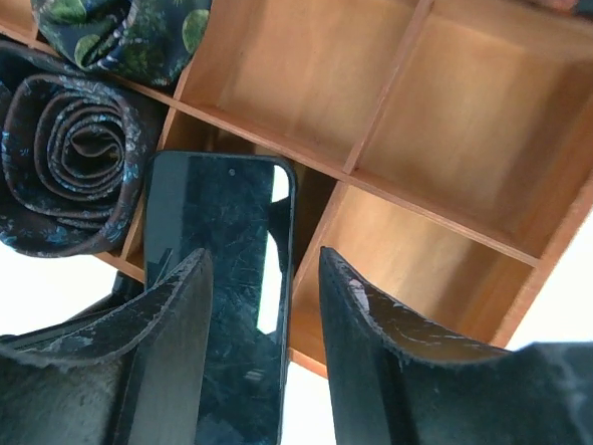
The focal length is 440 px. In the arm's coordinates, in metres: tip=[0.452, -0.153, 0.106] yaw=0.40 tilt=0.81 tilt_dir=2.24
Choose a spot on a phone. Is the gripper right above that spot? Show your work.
Phone: at (220, 208)
Spot straight below the gripper: (287, 240)
Gap right in the picture ≈ -0.029 m
Gap up in the picture ≈ 0.012 m
Picture right, in the arm's axes = (cos(yaw), sin(yaw)) = (cos(0.40), sin(0.40)) = (0.921, 0.389)
Picture up, in the arm's axes = (-sin(yaw), cos(yaw)) = (-0.389, 0.921)
Move = gap right × picture right + gap up × picture up = -0.029 × (0.921, 0.389) + 0.012 × (-0.389, 0.921) = (-0.031, 0.000) m
New position = tip + move = (0.452, -0.153) + (-0.031, 0.000) = (0.421, -0.153) m
Length of the move = √((-0.031)² + 0.000²) = 0.031 m
Lined up (within 0.02 m)? 0.031 ≥ 0.02, so no
